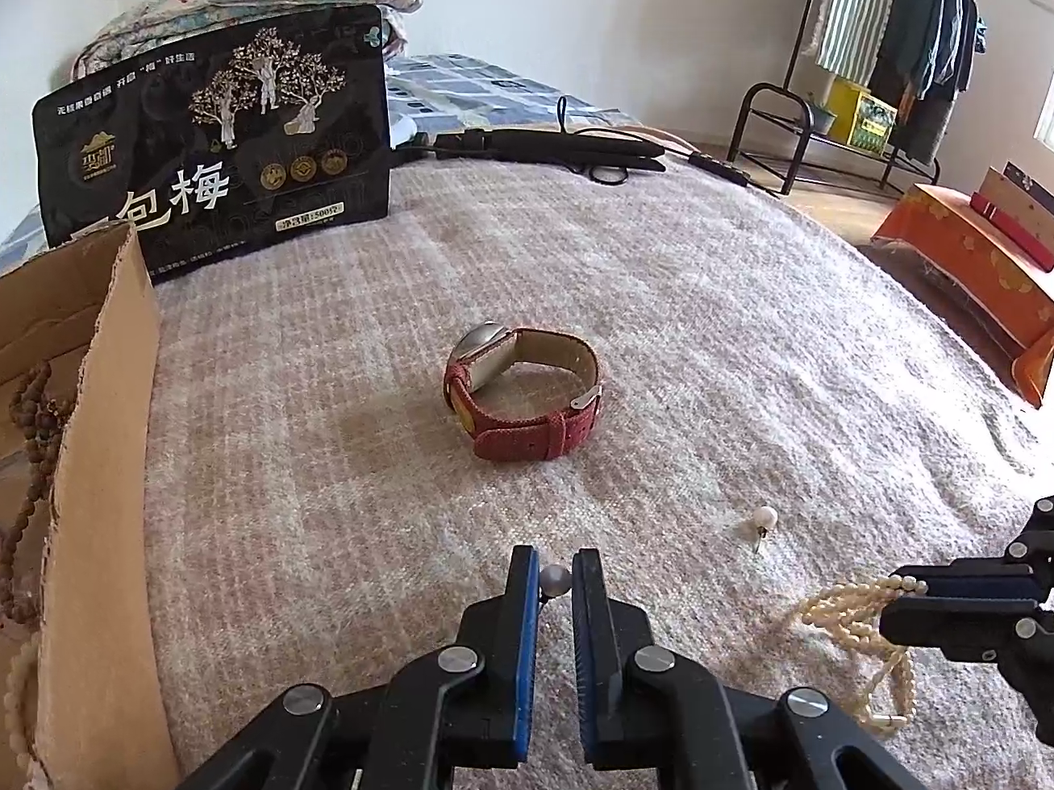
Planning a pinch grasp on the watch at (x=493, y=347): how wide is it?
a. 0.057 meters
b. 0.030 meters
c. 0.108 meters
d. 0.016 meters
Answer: a.
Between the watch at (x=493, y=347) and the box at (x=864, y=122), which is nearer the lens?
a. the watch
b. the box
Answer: a.
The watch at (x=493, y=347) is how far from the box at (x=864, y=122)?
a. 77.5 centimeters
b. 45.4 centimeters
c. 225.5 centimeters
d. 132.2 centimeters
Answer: c.
